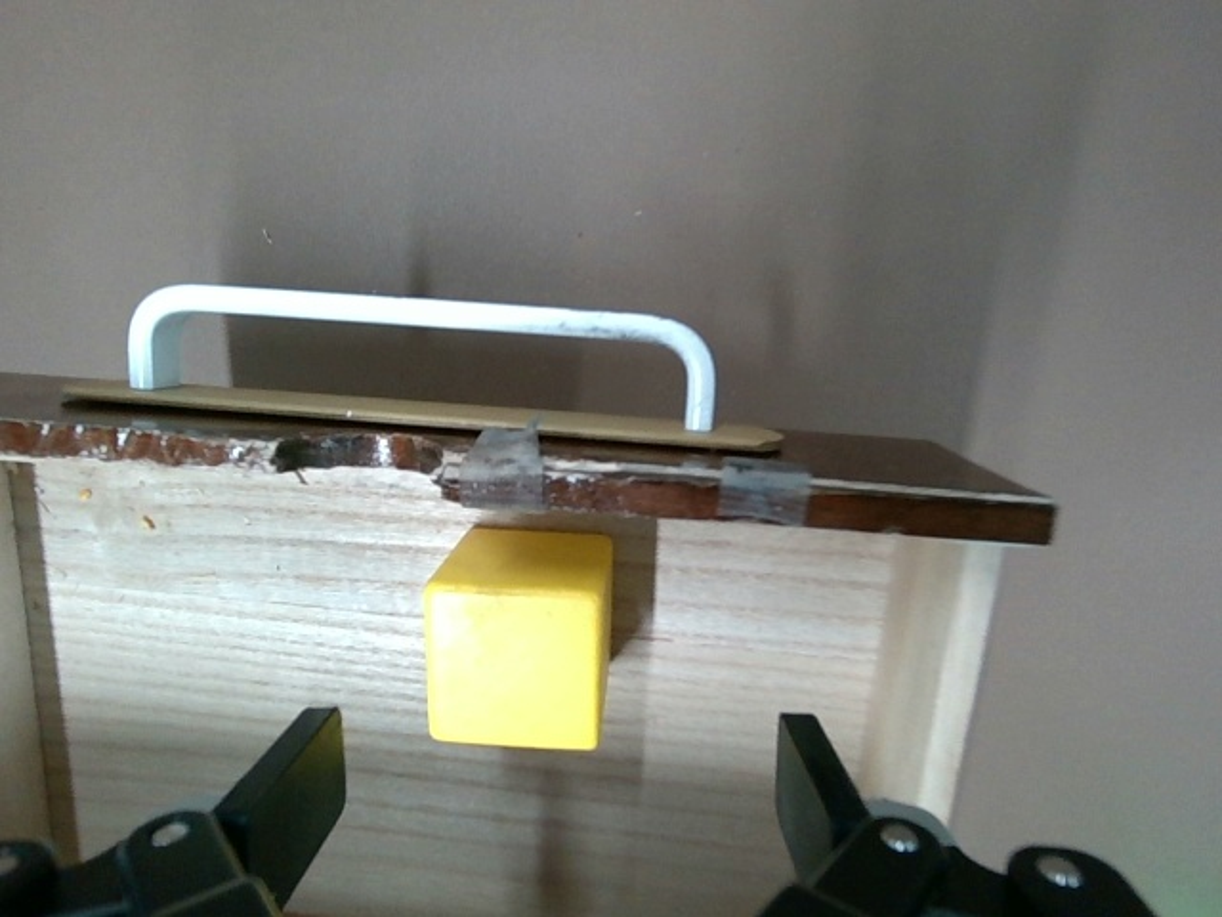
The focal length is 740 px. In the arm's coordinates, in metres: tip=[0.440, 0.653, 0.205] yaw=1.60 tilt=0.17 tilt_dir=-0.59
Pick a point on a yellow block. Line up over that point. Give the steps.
Yellow block: at (516, 600)
Spot straight below the gripper: (589, 641)
Error right in the image: about -0.020 m
Error up in the image: about 0.012 m
Image right, in the arm's axes = (cos(yaw), sin(yaw)) = (cos(1.60), sin(1.60)) = (-0.029, 1.000)
Image up, in the arm's axes = (-sin(yaw), cos(yaw)) = (-1.000, -0.029)
Move = error right * image right + error up * image up = -0.020 * (-0.029, 1.000) + 0.012 * (-1.000, -0.029) = (-0.011, -0.020) m
Goal = tip + move = (0.440, 0.653) + (-0.011, -0.020) = (0.429, 0.633) m
Length of the move = sqrt((-0.011)^2 + (-0.020)^2) = 0.023 m
Lined up already (within 0.02 m)? 0.023 >= 0.02, so no
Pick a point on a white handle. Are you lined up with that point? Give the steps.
White handle: at (155, 335)
Spot straight below the gripper: (589, 641)
Error right in the image: about -0.124 m
Error up in the image: about 0.083 m
Image right, in the arm's axes = (cos(yaw), sin(yaw)) = (cos(1.60), sin(1.60)) = (-0.029, 1.000)
Image up, in the arm's axes = (-sin(yaw), cos(yaw)) = (-1.000, -0.029)
Move = error right * image right + error up * image up = -0.124 * (-0.029, 1.000) + 0.083 * (-1.000, -0.029) = (-0.079, -0.126) m
Goal = tip + move = (0.440, 0.653) + (-0.079, -0.126) = (0.361, 0.527) m
Length of the move = sqrt((-0.079)^2 + (-0.126)^2) = 0.149 m
Lined up (within 0.02 m)? 0.149 >= 0.02, so no
